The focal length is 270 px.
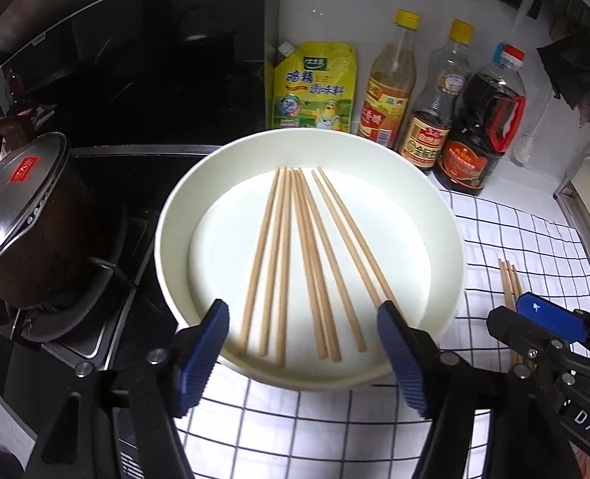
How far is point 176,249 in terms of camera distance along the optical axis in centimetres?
24.5

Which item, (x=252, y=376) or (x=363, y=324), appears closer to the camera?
(x=252, y=376)

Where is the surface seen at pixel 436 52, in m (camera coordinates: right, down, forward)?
(0.183, -0.244, 0.251)

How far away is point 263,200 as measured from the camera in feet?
1.037

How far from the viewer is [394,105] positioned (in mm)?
313

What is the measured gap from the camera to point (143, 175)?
37.8cm

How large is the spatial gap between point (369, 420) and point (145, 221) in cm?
34.6

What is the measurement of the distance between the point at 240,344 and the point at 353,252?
145mm

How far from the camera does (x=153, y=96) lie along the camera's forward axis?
33.3 cm

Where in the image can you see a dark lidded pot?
(13, 213)

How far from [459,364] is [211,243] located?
0.842 feet

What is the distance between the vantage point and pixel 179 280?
231 mm

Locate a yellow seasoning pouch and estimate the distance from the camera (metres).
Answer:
[315,86], 0.364 metres

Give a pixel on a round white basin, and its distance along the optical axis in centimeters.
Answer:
(181, 203), 25.5 centimeters

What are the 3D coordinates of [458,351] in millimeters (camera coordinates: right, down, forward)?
(177, 123, 238)

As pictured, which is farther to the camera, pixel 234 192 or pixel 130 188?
pixel 130 188

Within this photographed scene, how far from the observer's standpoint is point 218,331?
99 mm

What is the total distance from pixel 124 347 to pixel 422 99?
1.579ft

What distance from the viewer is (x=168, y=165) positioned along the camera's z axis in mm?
392

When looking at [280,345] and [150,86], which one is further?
[150,86]
